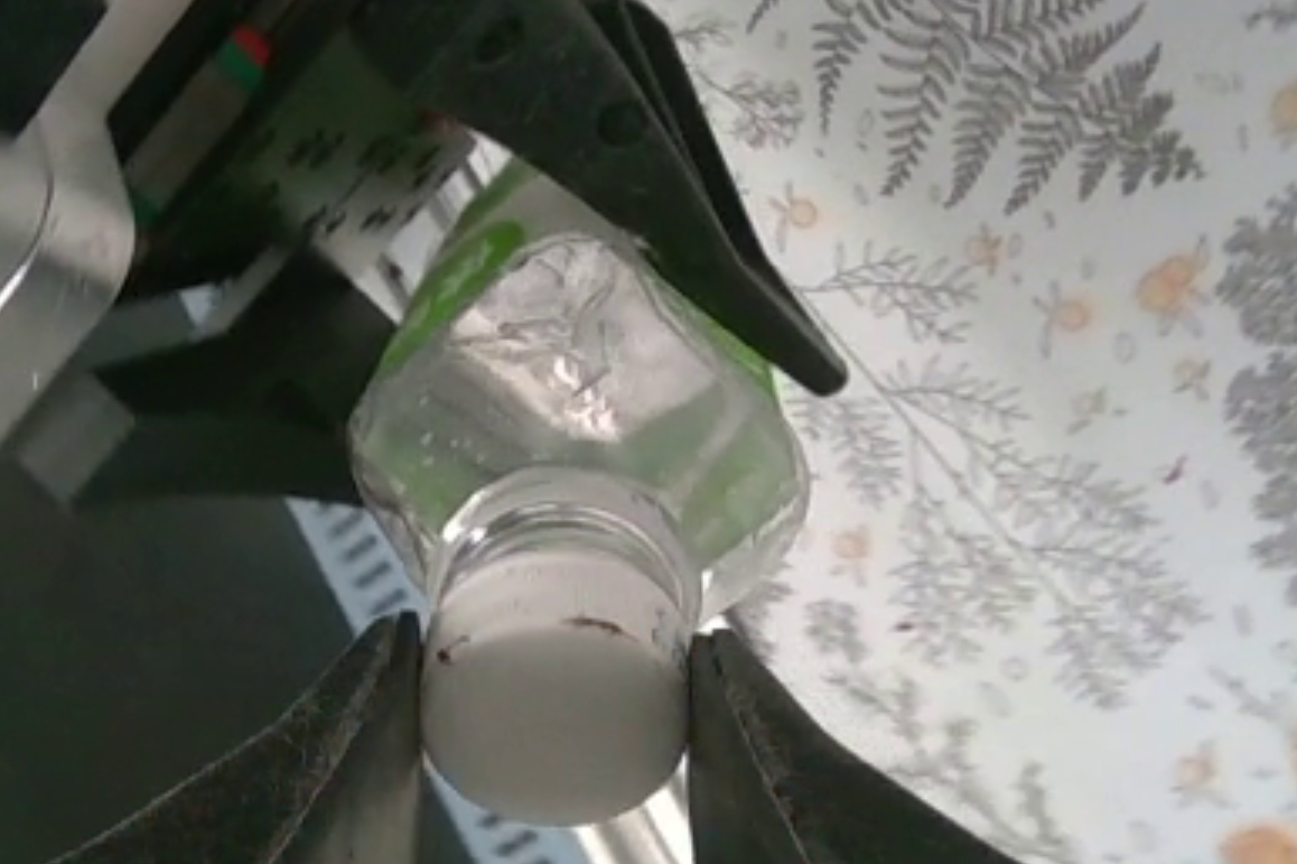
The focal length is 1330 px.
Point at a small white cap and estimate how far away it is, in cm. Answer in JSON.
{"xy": [552, 663], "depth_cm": 13.4}
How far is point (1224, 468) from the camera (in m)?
0.37
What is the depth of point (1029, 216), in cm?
39.5
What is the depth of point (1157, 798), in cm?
38.3
